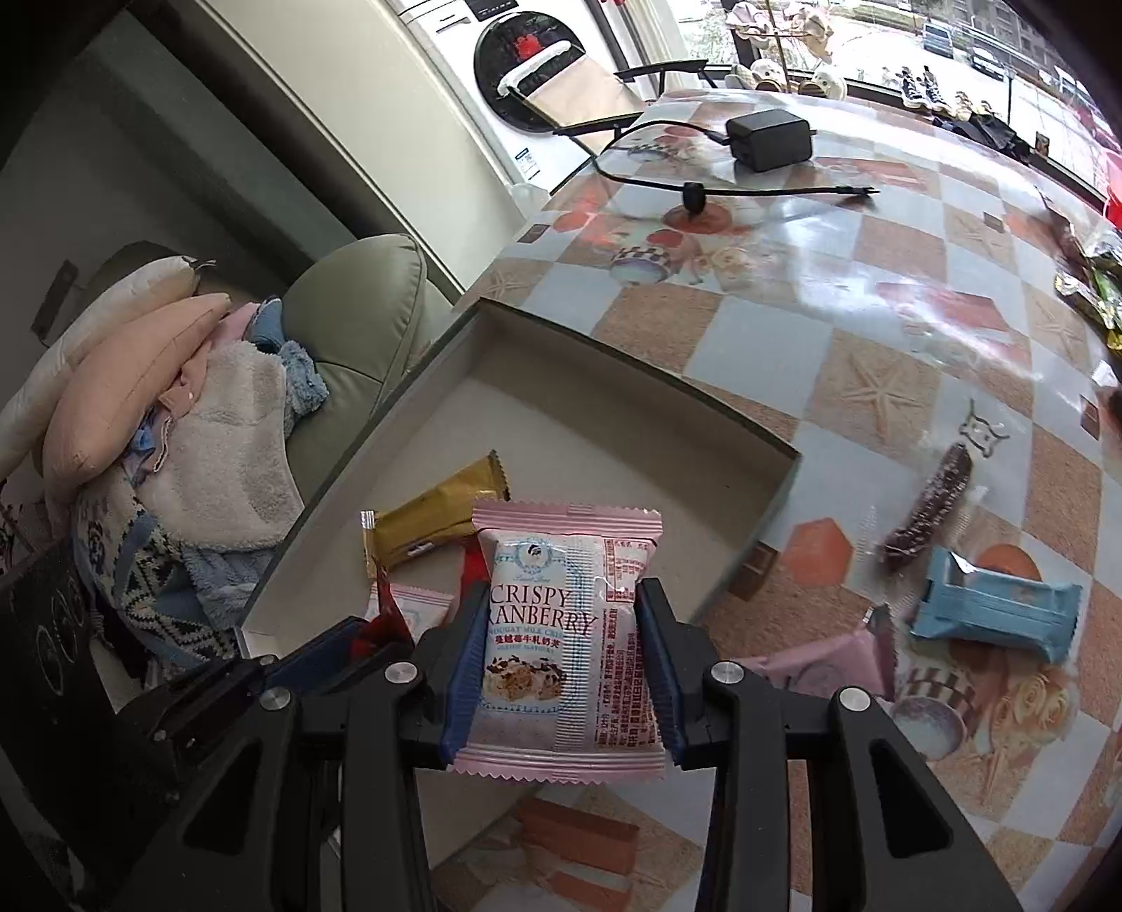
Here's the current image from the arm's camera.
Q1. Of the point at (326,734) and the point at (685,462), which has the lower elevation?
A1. The point at (685,462) is lower.

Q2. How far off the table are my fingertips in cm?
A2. The drop is 5.8 centimetres.

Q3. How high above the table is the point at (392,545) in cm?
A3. It's 1.9 centimetres up.

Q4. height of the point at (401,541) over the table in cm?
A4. Its height is 2.0 centimetres.

